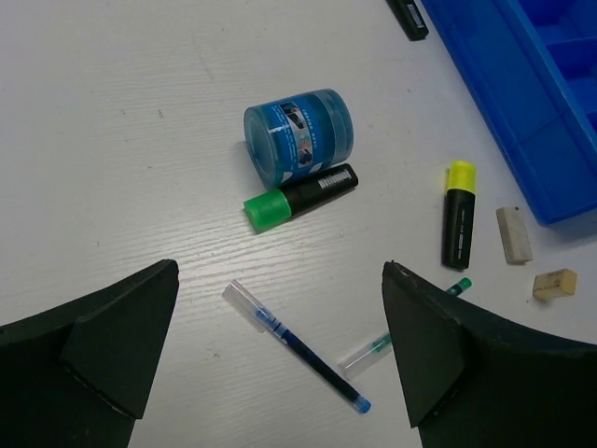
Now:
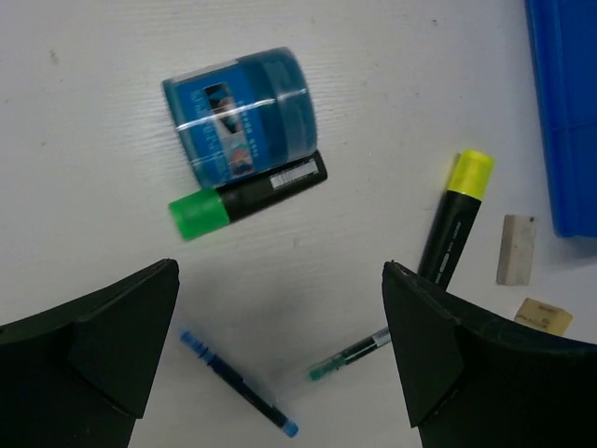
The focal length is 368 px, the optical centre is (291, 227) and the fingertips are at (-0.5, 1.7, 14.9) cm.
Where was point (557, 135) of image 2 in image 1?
[513, 152]
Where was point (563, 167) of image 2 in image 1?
[526, 169]
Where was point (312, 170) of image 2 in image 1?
[346, 176]
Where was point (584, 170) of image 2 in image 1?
[540, 165]
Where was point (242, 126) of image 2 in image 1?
[306, 123]
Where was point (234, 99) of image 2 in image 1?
[299, 108]
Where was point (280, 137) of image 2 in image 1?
[330, 135]
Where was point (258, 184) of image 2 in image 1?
[310, 185]
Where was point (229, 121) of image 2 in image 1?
[298, 121]
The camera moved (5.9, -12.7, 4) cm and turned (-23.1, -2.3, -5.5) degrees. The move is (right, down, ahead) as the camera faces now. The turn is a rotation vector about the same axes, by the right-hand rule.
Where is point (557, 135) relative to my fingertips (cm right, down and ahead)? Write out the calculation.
In image 1: (513, 152)
Lens distortion: small
Without the rotation = (513, 152) rotated by (23.1, 2.3, 5.5) degrees = (592, -2)
Parallax in y = -2 - 135 = -137 px
Pixels from centre = -2 - 227 = -229 px
Depth = (focal length * move down - pixels from centre * move ahead) / parallax = (368 * (-12.7) - (-229) * 4) / (-137) = (-4673.6 - (-916)) / (-137) = -3757.6 / (-137) = 27.4 cm
Right of the camera: about 20.1 cm
Down from the camera: about -6.9 cm
Offset = (right, down, depth) - fingertips = (20.1, -6.9, 27.4) - (-0.5, 1.7, 14.9) = (20.6, -8.6, 12.5) cm
If I closed now, would that point be between the fingertips? no
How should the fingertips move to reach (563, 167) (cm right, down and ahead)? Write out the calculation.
In image 1: (526, 169)
Lens distortion: small
Without the rotation = (526, 169) rotated by (23.1, 2.3, 5.5) degrees = (599, 22)
Parallax in y = 22 - 167 = -145 px
Pixels from centre = 22 - 227 = -205 px
Depth = (focal length * move down - pixels from centre * move ahead) / parallax = (368 * (-12.7) - (-205) * 4) / (-145) = (-4673.6 - (-820)) / (-145) = -3853.6 / (-145) = 26.6 cm
Right of the camera: about 20.0 cm
Down from the camera: about -4.4 cm
Offset = (right, down, depth) - fingertips = (20.0, -4.4, 26.6) - (-0.5, 1.7, 14.9) = (20.5, -6.1, 11.7) cm
If I closed now, would that point be between the fingertips? no
